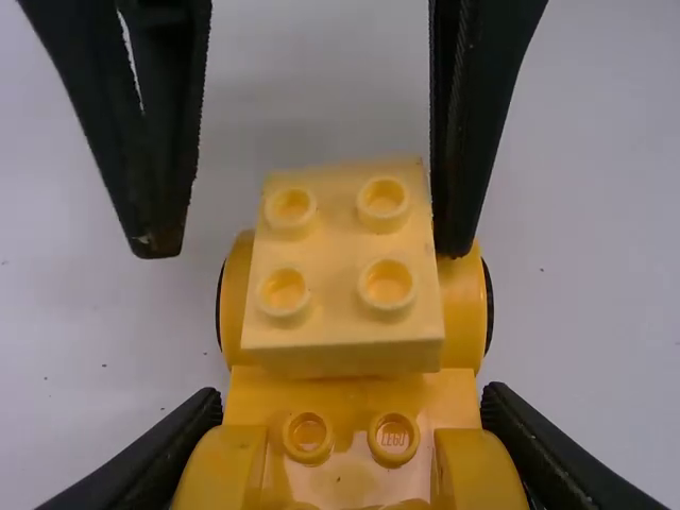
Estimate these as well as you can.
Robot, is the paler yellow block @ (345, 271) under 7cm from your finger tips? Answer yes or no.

yes

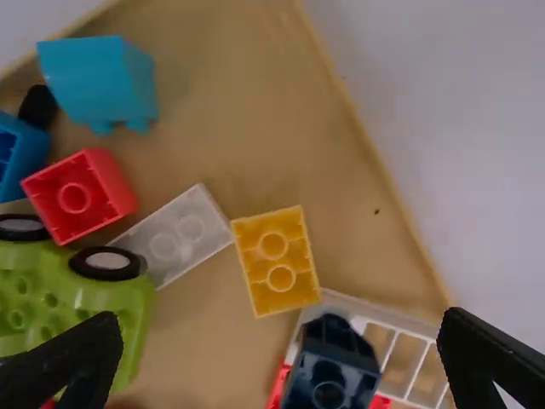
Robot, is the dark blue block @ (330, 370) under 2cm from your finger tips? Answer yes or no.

no

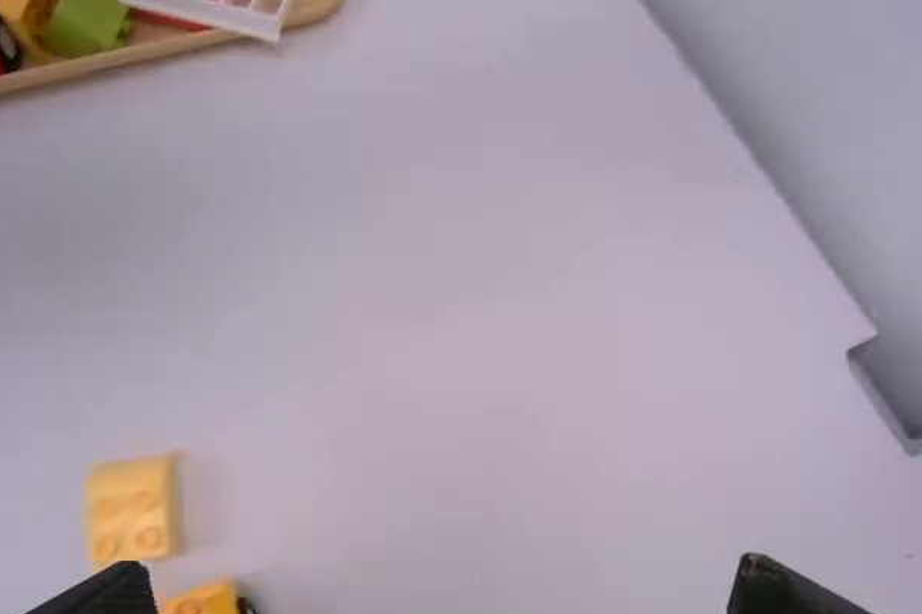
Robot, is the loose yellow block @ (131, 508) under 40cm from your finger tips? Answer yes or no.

yes

